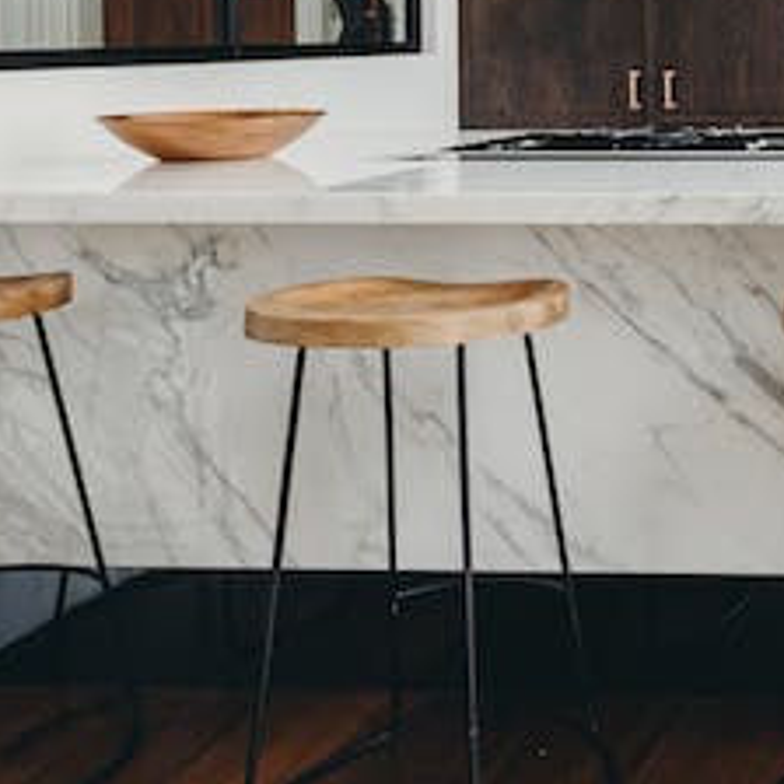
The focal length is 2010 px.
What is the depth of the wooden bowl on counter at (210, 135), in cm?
349.6
